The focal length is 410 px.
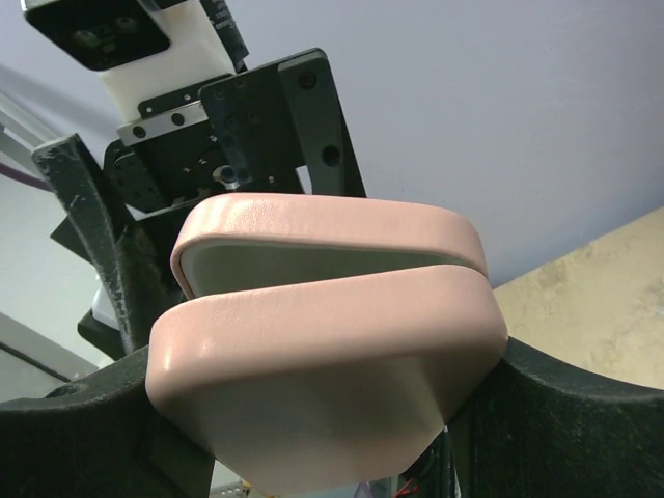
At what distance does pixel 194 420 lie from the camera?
0.256ft

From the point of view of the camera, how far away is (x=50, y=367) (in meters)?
2.119

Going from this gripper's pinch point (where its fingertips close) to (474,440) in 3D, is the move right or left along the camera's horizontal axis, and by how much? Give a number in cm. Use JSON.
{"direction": "right", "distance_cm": 2.9}

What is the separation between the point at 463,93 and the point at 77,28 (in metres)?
0.451

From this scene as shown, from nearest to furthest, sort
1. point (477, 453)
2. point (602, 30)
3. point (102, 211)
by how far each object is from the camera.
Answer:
1. point (477, 453)
2. point (102, 211)
3. point (602, 30)

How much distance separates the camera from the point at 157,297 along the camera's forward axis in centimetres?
19.9

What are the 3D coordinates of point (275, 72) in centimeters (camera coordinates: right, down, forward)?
(-2.8, -8.1, 18.1)

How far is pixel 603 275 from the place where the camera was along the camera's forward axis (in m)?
0.527

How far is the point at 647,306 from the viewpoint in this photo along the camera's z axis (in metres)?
0.457

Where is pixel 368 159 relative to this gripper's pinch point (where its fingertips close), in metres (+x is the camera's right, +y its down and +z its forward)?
(0.045, -0.155, 0.445)

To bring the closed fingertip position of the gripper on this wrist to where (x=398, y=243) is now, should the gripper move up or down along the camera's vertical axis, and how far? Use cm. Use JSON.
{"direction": "up", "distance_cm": 1.8}

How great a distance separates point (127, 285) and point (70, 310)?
2.342m

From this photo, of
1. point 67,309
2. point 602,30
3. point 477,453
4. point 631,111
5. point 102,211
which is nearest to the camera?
point 477,453

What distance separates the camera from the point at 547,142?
1.727 feet

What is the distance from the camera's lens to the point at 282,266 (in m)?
0.085

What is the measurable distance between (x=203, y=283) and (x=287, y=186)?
0.126 m

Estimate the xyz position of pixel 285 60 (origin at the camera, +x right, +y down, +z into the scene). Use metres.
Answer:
(-0.023, -0.085, 0.178)

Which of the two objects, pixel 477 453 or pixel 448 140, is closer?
pixel 477 453

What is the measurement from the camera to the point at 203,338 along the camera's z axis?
6.8cm

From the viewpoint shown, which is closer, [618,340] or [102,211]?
[102,211]

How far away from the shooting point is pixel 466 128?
1.762 feet

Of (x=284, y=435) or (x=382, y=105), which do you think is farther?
(x=382, y=105)

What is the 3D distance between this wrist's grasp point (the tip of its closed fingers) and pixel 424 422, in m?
0.059

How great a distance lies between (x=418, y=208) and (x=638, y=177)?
59.0 cm

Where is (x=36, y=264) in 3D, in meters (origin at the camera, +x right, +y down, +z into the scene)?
(-1.564, 0.050, 2.083)

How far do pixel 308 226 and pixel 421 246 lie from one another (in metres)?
0.023

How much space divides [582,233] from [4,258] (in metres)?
2.468
